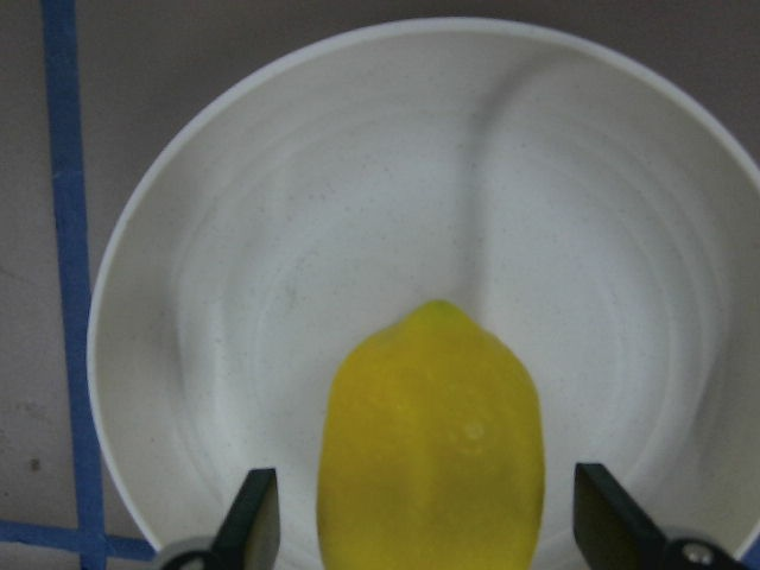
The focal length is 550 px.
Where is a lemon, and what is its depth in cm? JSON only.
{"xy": [430, 441], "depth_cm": 11.9}
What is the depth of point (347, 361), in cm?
14.9
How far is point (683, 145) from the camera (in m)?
0.139
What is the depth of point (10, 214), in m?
0.172
